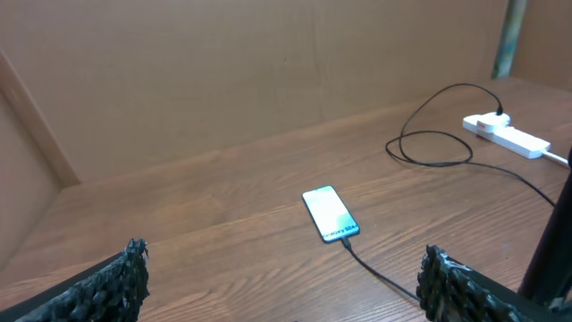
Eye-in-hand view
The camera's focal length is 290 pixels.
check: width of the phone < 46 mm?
No.
